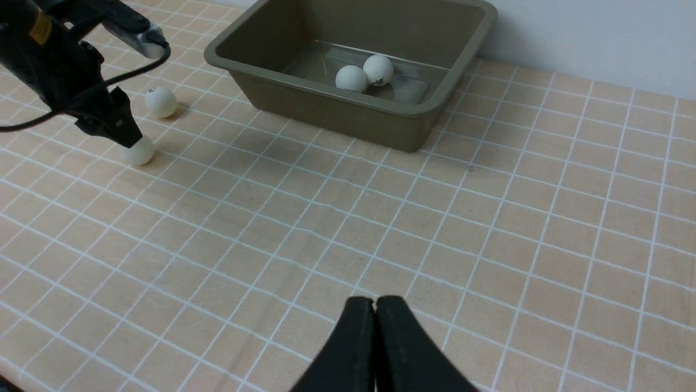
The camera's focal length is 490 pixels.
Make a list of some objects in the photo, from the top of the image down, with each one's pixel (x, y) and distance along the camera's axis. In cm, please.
olive green bin: [285, 56]; 70.7 cm
white ball: [378, 69]; 63.6 cm
white ball: [352, 78]; 61.9 cm
white ball: [161, 102]; 63.8 cm

